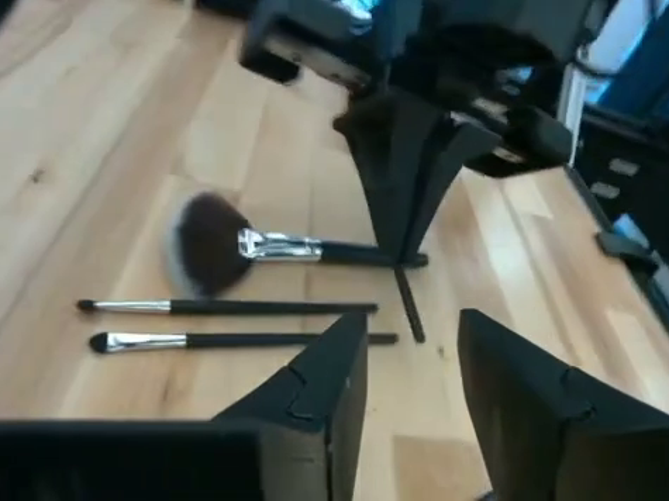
1. What's the lateral misalignment of the black-handled brush located at (107,341) relative to the jaws? Reply in plain English.
For the black-handled brush located at (107,341): 12.4 cm left.
2. If I wanted my jaws lined up with the handle located at (182,306), how far would I slide sideways? Reply in plain English.
Maybe 10.1 cm left.
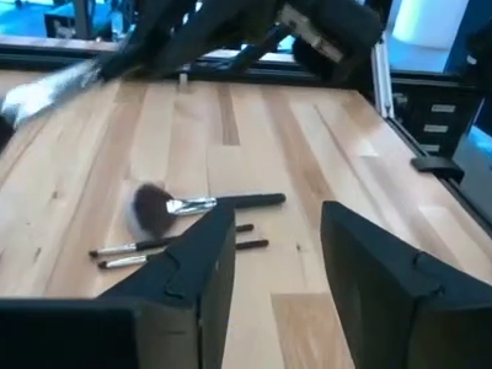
3. What's the lateral misalignment of the silver ferrule located at (36,97) relative to the jaws? Reply in plain English.
For the silver ferrule located at (36,97): 10.7 cm left.
